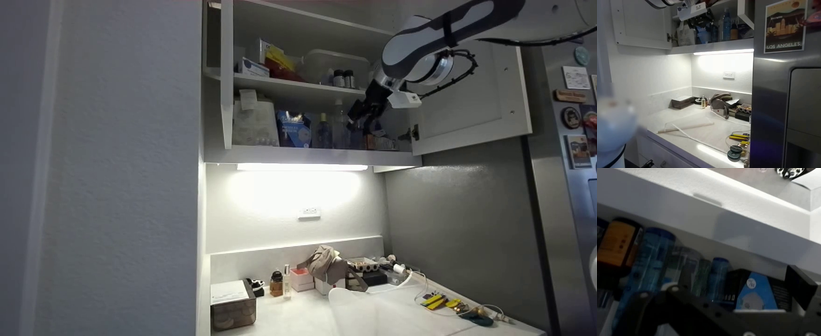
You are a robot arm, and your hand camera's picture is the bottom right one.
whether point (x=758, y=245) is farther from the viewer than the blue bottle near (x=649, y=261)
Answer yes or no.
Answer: Yes
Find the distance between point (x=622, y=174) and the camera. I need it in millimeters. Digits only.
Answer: 234
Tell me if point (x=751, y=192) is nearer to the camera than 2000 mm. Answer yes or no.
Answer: Yes
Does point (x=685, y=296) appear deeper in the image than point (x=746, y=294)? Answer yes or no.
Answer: No
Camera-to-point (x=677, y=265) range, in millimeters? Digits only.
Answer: 309
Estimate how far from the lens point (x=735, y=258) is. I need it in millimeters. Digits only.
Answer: 314
